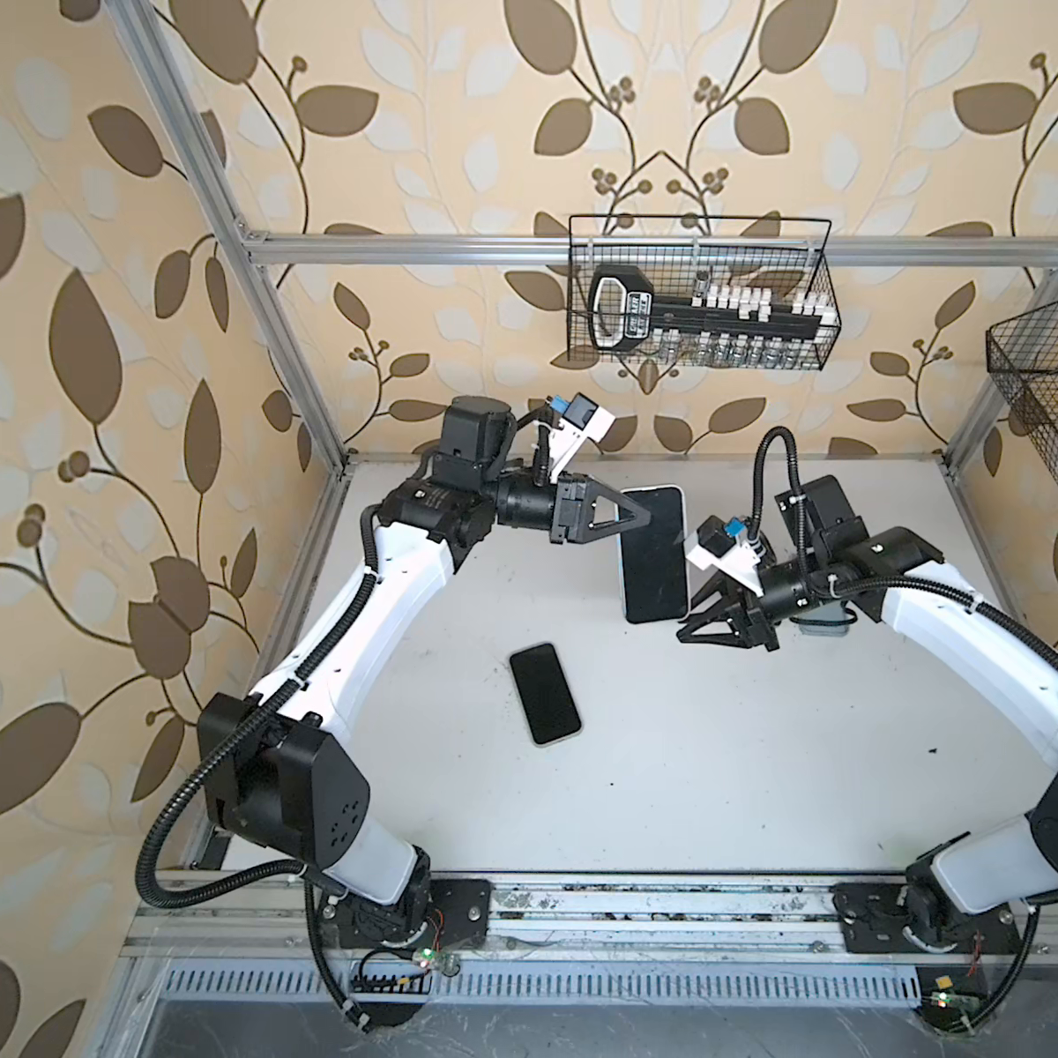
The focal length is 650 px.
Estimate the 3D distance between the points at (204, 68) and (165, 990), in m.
1.067
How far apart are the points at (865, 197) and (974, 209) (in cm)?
16.1
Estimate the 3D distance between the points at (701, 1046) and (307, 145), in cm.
116.4
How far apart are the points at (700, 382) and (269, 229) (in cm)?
70.1
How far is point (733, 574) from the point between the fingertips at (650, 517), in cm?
10.2
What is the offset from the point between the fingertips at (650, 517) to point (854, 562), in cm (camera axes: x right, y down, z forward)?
17.8, 4.0, -8.7
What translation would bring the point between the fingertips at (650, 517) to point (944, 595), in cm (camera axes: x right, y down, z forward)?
23.1, 6.5, -13.9
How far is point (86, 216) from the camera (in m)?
0.687
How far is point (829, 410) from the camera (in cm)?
118.3
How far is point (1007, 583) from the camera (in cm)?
110.5
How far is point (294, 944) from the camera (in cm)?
73.8
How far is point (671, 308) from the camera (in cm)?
84.9
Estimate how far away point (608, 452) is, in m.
1.265
